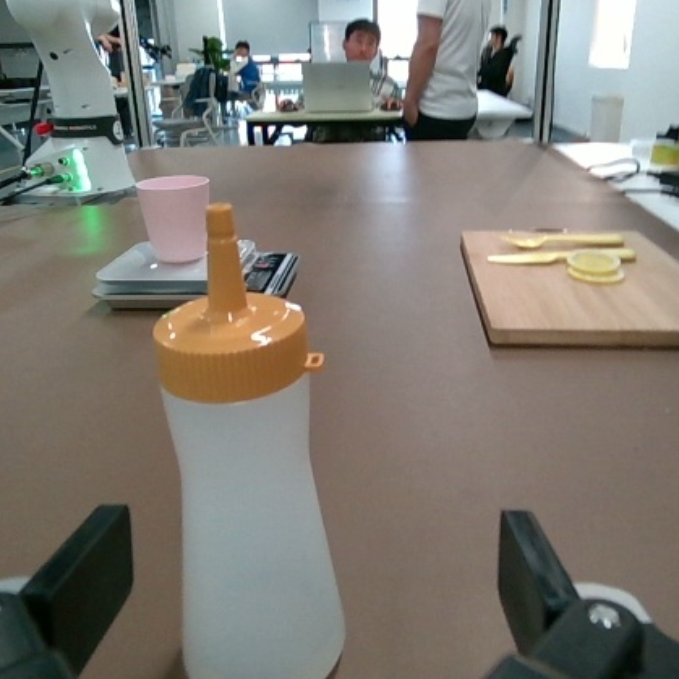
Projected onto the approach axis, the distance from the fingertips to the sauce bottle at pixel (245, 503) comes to 5.6 centimetres.
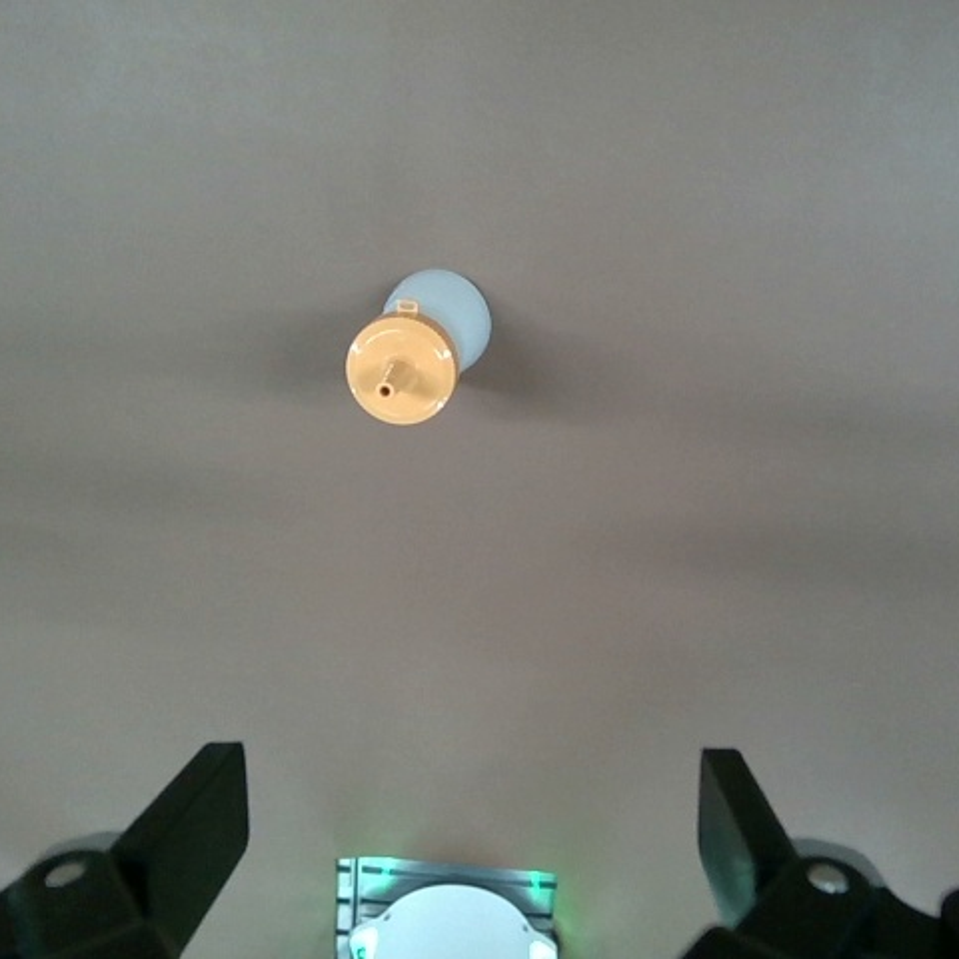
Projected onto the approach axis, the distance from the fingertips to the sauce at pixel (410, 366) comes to 22.1 centimetres.
